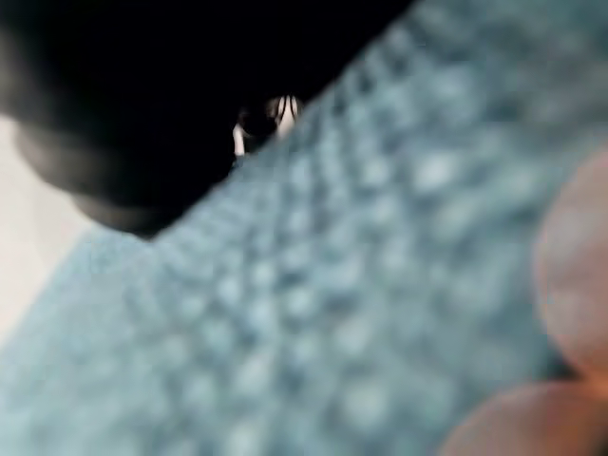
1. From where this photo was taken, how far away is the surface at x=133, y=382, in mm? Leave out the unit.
62
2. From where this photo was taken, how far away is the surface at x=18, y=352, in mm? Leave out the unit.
94
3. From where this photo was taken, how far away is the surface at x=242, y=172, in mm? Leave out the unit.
80
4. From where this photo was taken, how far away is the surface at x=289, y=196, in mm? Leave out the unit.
63
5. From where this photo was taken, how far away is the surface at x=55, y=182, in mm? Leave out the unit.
72
